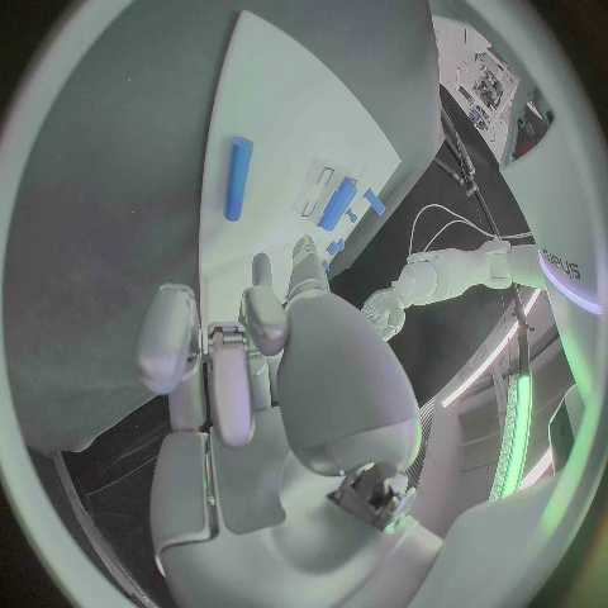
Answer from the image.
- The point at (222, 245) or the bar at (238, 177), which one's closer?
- the bar at (238, 177)
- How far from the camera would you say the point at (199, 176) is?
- 9.3 cm
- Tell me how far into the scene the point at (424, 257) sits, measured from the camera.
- 39.1 cm
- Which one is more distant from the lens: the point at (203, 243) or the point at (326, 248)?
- the point at (326, 248)
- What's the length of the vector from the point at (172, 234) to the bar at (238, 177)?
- 6.4 cm
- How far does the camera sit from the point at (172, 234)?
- 10.8 cm
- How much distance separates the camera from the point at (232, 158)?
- 8.9 cm
